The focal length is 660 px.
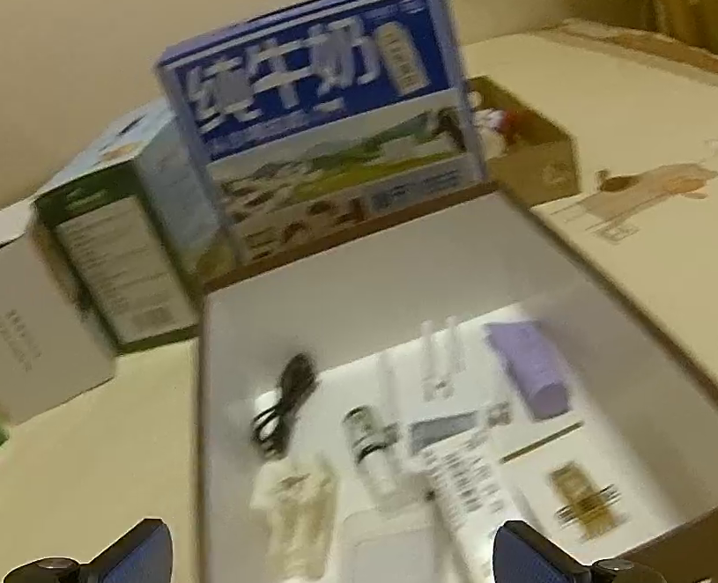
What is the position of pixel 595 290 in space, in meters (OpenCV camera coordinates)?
(0.139, -0.003, 0.371)

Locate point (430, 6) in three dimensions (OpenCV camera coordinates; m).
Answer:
(0.055, -0.219, 0.470)

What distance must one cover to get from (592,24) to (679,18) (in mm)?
235

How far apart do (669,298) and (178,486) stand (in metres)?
0.427

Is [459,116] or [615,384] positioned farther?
[459,116]

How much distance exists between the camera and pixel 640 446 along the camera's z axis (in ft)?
1.176

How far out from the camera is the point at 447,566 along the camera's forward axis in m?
0.354

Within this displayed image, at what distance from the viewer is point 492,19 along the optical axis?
1.329 metres

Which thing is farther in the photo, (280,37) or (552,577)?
(280,37)

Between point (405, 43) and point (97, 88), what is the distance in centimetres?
89.6

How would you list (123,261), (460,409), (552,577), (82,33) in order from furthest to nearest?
1. (82,33)
2. (123,261)
3. (460,409)
4. (552,577)

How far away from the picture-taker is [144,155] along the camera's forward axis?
58.5 cm

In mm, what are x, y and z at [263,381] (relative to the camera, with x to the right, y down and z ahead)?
(-79, 75, 541)

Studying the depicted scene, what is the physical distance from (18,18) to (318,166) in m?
0.917

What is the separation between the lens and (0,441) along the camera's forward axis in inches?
23.67

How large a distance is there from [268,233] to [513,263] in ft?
0.666

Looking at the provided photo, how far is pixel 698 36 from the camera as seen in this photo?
1.038m

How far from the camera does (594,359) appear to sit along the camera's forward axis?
16.11 inches

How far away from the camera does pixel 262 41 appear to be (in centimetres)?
47.2

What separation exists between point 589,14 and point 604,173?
85.5 centimetres

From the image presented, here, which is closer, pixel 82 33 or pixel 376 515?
pixel 376 515

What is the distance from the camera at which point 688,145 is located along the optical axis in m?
0.729

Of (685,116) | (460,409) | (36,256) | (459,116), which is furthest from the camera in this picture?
(685,116)
